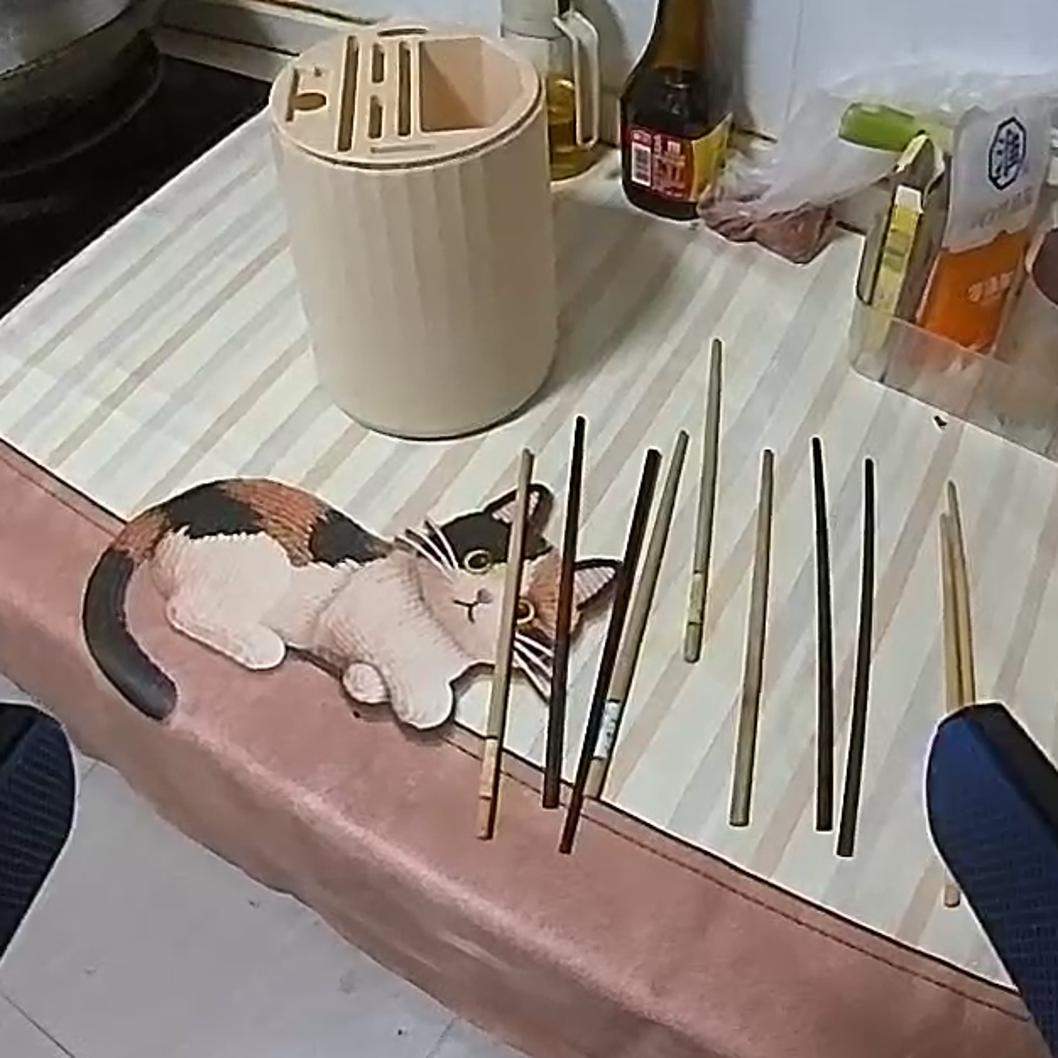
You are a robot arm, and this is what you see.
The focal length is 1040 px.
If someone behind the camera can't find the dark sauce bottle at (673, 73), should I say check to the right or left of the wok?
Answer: Right.
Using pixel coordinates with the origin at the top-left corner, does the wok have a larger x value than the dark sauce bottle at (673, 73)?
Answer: No.
